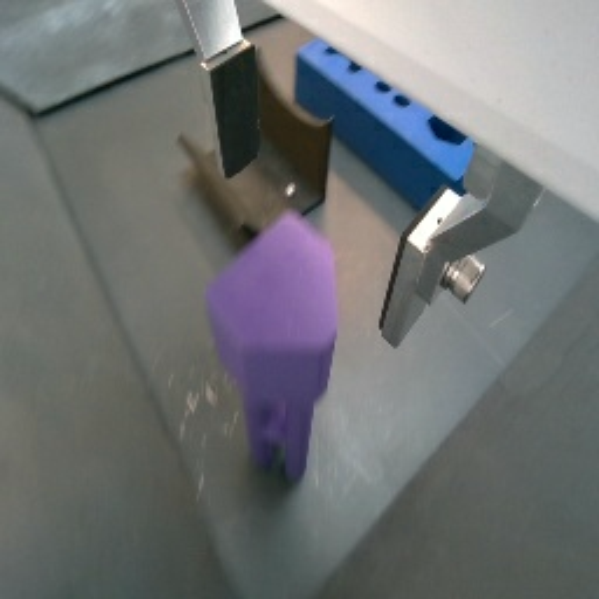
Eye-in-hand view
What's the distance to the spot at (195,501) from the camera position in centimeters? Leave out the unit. 25.3
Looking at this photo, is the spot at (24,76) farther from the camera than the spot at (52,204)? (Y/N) Y.
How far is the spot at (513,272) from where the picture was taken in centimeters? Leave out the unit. 35.2
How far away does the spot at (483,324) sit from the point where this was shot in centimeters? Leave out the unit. 32.5
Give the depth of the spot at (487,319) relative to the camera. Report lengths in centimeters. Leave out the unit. 32.7
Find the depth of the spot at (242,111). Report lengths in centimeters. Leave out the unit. 13.5
